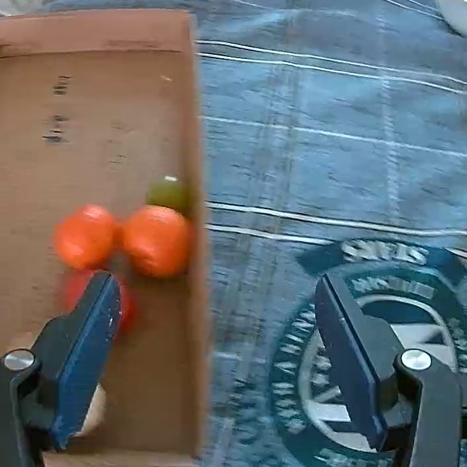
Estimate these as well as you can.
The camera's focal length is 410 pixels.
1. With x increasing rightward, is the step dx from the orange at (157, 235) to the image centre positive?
yes
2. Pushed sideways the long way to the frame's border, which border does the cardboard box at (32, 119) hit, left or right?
right
